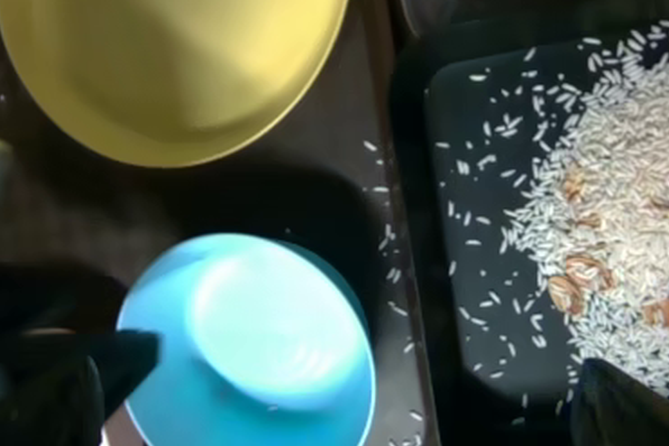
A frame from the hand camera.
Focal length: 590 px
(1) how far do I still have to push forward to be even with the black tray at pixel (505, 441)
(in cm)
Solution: 12.2 cm
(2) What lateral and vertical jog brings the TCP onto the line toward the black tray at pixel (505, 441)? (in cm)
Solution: right 7.9 cm, down 14.0 cm
